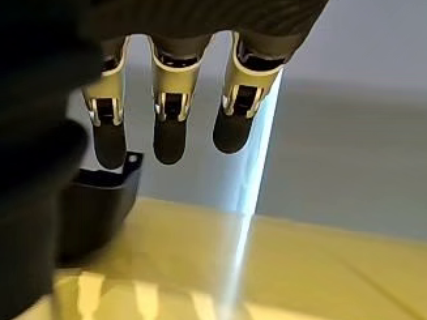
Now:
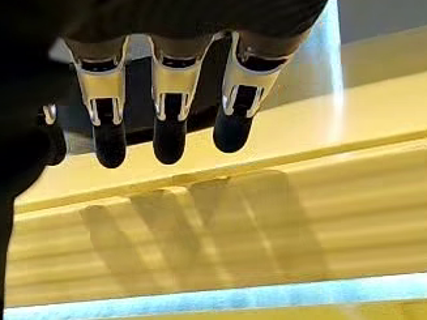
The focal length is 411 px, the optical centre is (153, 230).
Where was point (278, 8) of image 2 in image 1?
on the gripper
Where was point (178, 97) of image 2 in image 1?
on the gripper
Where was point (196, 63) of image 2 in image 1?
on the gripper
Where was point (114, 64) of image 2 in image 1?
on the gripper
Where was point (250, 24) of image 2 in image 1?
on the gripper
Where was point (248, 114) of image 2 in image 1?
on the gripper
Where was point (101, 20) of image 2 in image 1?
on the gripper
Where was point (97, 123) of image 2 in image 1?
on the gripper
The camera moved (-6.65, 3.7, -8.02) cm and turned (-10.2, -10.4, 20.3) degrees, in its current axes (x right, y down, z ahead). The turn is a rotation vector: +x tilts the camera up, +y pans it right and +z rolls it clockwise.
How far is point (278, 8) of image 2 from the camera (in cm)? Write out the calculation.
Match in image 1: it moves with the camera, so can't triangulate
Depth ≈ 8.0 cm
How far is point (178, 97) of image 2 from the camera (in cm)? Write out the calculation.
Match in image 1: it moves with the camera, so can't triangulate
Depth ≈ 16.6 cm
